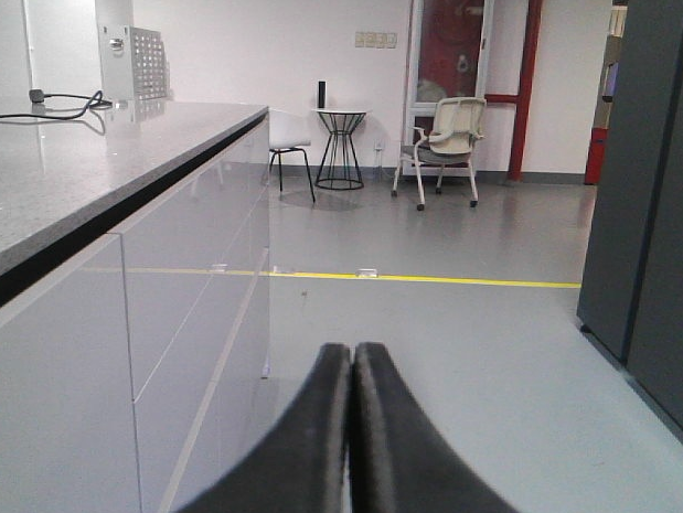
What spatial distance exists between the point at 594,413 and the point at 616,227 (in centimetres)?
72.4

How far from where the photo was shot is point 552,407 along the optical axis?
190.4 centimetres

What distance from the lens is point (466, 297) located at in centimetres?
277.3

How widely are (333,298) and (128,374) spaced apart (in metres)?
2.099

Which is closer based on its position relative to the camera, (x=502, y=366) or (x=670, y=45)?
(x=670, y=45)

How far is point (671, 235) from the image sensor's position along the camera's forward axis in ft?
5.958

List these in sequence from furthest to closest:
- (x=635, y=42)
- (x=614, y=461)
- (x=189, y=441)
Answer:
(x=635, y=42) > (x=614, y=461) > (x=189, y=441)

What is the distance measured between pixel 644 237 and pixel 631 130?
405 millimetres

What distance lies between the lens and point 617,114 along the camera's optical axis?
2146mm

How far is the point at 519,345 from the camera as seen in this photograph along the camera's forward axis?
231.0 centimetres

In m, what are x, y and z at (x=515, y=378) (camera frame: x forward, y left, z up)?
(2.067, -0.640, -0.449)

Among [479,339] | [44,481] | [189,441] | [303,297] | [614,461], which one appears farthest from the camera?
[303,297]

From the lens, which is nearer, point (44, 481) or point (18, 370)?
point (18, 370)

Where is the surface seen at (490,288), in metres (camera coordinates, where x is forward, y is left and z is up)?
(2.899, -0.778, -0.165)

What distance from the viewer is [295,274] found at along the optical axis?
298.8 cm

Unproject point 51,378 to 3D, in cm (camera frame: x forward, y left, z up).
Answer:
(43.9, 23.2, -9.8)

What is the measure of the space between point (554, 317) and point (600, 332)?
31.5 cm

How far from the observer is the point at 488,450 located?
66.03 inches

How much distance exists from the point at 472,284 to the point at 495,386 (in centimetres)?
99.6

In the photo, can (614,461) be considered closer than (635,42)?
Yes

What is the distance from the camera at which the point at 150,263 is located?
25.74 inches

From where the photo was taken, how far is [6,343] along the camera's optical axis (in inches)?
14.78

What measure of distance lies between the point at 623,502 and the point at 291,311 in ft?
4.708
